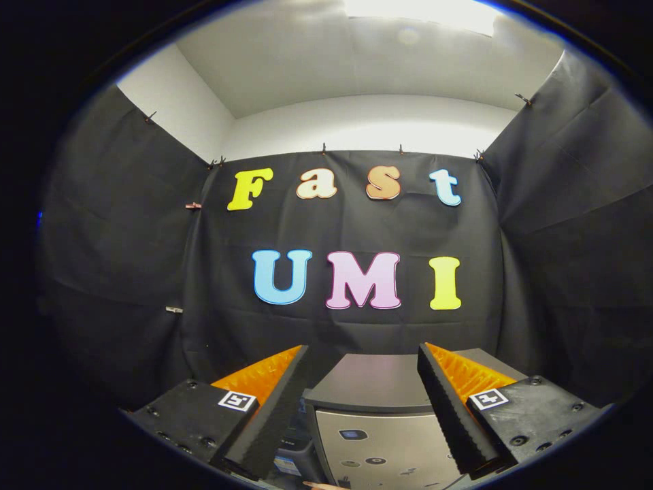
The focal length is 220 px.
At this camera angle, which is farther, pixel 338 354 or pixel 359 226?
pixel 359 226

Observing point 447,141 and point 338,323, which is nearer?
point 338,323

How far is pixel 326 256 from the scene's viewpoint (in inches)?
43.52

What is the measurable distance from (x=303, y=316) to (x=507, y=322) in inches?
39.73

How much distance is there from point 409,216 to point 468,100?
247.4cm

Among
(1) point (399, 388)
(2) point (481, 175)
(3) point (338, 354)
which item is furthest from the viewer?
(2) point (481, 175)

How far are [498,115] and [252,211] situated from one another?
296.8cm

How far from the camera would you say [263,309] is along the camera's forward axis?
3.431 feet

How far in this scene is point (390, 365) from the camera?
428mm

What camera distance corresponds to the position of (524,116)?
0.562 meters

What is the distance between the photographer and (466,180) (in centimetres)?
113.6

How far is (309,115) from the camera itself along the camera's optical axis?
2096mm

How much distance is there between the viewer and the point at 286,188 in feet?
4.308

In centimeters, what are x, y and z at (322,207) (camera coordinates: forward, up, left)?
(121.9, 23.9, 2.9)

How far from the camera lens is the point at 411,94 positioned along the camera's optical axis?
1.989 metres

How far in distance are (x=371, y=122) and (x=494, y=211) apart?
60.65 inches

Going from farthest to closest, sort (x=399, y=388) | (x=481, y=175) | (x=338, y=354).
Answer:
(x=481, y=175), (x=338, y=354), (x=399, y=388)

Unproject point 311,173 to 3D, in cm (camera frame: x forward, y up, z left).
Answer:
(133.1, 51.2, 10.9)

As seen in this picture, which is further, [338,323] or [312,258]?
[312,258]

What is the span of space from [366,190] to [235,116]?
263.4cm

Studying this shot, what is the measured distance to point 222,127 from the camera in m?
2.238

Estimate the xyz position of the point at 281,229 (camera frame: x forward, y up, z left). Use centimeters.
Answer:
(120.1, 9.6, 24.9)

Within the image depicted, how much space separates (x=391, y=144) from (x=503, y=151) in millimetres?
773
